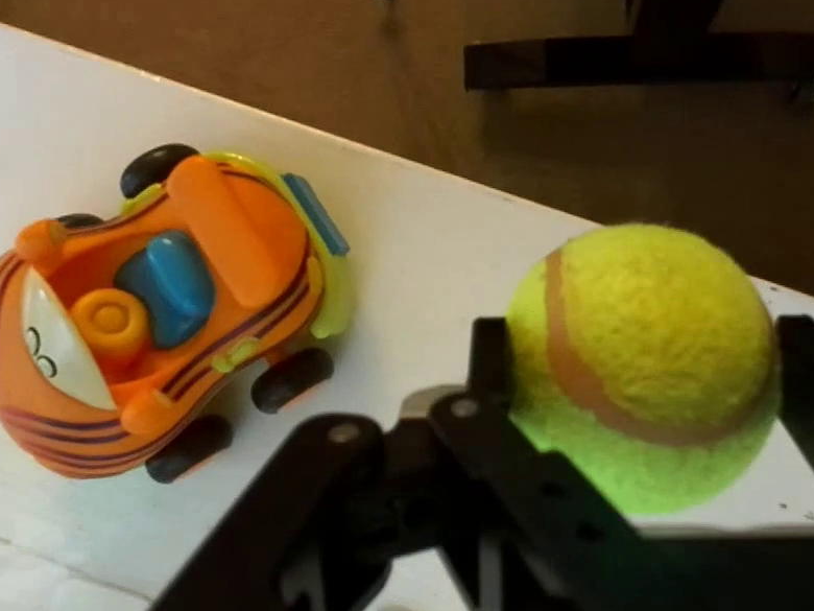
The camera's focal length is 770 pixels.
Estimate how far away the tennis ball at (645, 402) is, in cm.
15.9
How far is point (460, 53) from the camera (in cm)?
138.9
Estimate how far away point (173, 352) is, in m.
0.234
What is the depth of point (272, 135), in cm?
28.3
